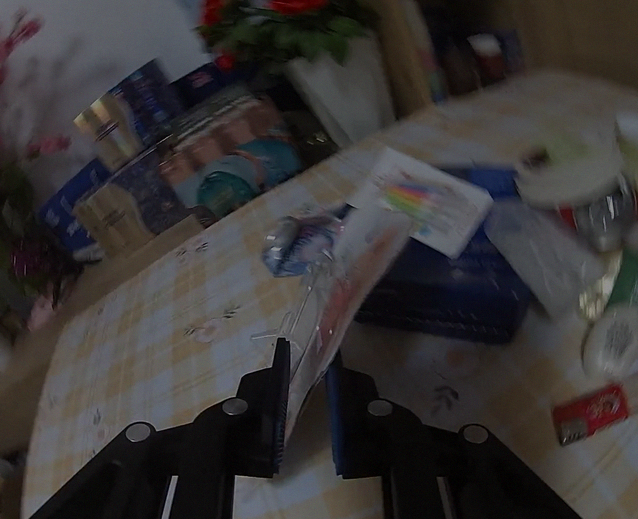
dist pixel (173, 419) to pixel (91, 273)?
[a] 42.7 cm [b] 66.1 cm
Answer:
b
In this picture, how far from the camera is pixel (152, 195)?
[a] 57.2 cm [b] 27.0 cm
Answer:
a
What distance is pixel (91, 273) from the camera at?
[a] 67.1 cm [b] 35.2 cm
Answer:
a
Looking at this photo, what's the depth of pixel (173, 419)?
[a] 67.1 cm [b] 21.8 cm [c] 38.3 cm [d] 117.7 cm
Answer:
b
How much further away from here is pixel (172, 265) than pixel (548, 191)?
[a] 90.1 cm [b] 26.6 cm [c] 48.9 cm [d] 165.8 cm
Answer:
b
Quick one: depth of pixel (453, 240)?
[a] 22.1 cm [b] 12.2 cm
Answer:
a
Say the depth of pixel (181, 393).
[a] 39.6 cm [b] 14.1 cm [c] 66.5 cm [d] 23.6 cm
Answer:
d
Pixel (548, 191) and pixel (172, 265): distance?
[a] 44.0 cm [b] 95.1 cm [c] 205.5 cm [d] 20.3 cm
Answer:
a
